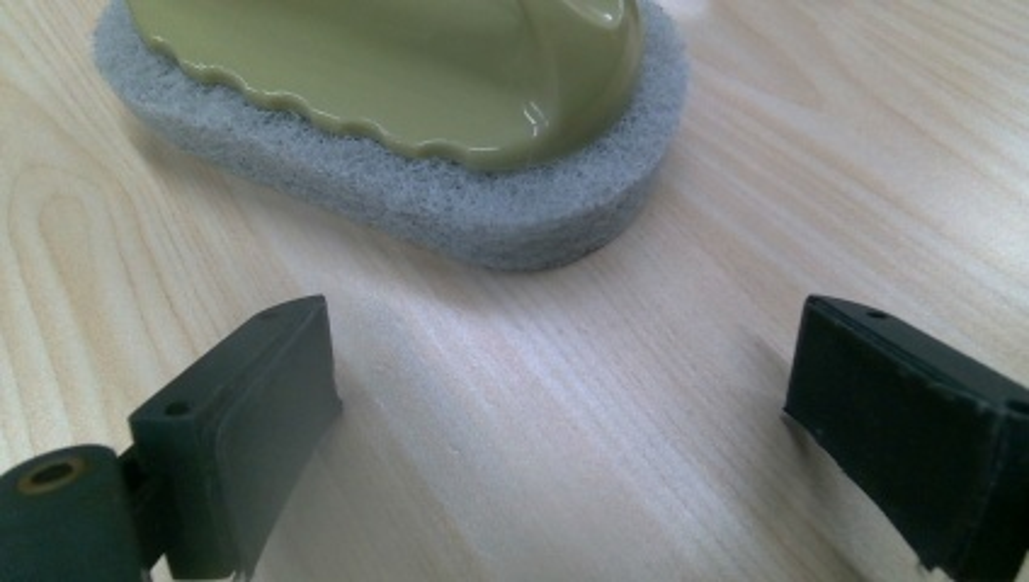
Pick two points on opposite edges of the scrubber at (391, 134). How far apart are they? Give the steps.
Actual size ≈ 10.9 cm
Endpoints: (161, 134), (673, 134)
Apparent size = 673 − 161 = 512 px
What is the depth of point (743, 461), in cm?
9.5
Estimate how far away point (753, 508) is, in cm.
9.1
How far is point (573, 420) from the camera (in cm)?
9.9
